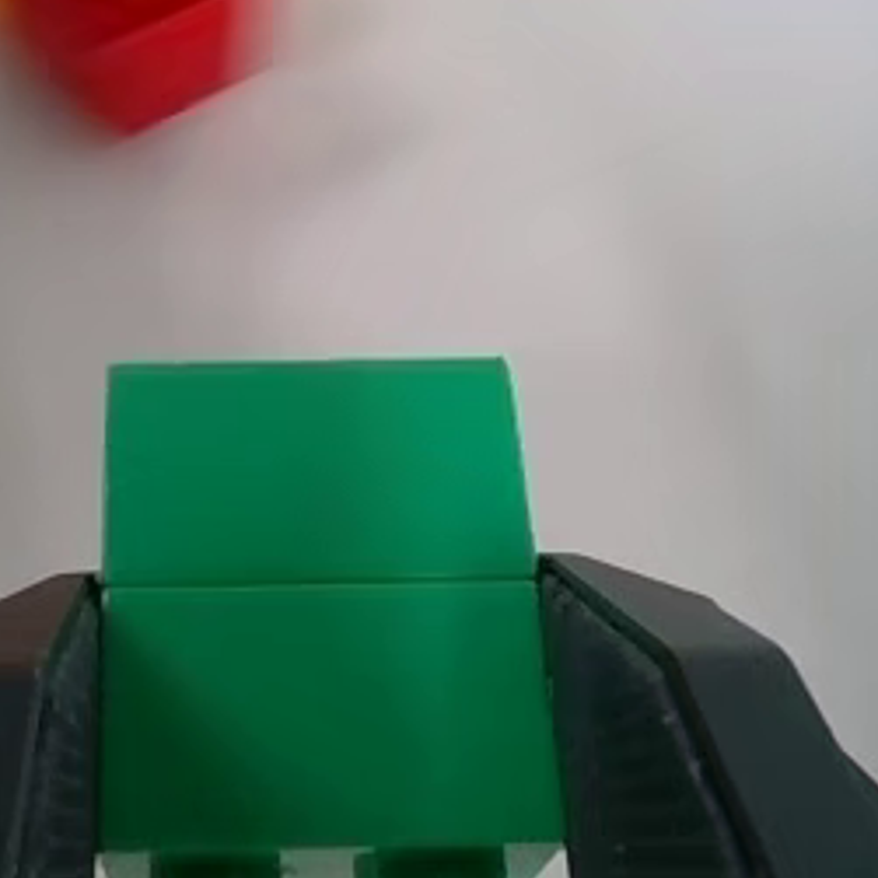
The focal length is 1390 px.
[request] Give me a length estimate for the green block at pixel (x=316, y=473). Use millimetres. Reply in plain English.
[reply] Best guess, 31 mm.
[request] Find the distance between the green block at pixel (x=316, y=473) and the camera. Use millimetres. Reply in plain English.
[reply] I'd say 101 mm.
